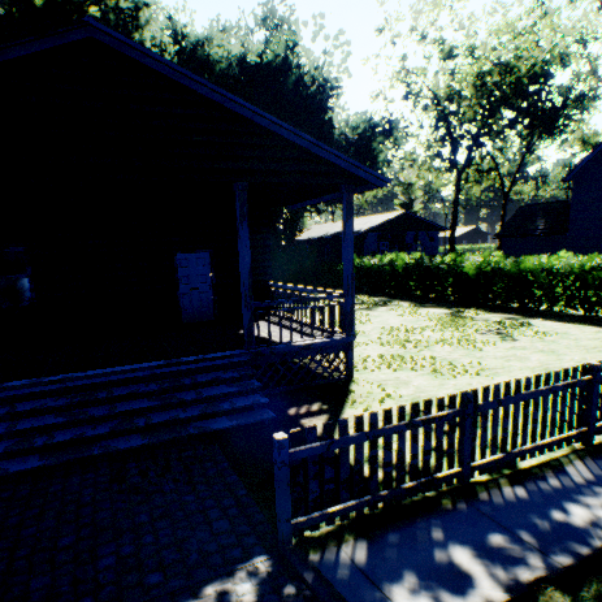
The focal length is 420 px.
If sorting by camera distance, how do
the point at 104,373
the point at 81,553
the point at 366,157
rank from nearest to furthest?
1. the point at 81,553
2. the point at 104,373
3. the point at 366,157

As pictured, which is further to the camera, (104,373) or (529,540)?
(104,373)

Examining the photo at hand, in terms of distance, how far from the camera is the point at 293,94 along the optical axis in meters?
38.8

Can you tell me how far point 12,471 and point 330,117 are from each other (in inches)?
1590

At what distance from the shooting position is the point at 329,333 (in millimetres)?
10633

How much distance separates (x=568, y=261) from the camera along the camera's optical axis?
56.7 feet

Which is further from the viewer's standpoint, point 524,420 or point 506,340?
point 506,340

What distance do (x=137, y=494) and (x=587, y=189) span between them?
3234 centimetres

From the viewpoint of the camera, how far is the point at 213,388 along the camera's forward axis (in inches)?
308

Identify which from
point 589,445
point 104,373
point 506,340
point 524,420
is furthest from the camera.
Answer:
point 506,340

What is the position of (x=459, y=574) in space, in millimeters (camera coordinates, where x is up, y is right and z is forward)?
(-2539, 1460, 3778)

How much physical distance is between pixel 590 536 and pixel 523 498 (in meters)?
0.74

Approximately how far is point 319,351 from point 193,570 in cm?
605

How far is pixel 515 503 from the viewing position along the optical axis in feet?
15.9

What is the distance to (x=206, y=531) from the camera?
4.52 metres

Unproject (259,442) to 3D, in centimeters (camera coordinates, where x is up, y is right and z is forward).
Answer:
(-237, -71, 673)

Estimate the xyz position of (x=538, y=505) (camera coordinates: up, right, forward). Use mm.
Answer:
(-2370, 2728, 4820)

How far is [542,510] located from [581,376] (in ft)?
7.84

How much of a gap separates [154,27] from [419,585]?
46066 mm

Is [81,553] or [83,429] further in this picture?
[83,429]

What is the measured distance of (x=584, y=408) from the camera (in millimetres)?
6386

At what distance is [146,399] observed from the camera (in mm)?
7272

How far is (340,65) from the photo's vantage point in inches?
1698
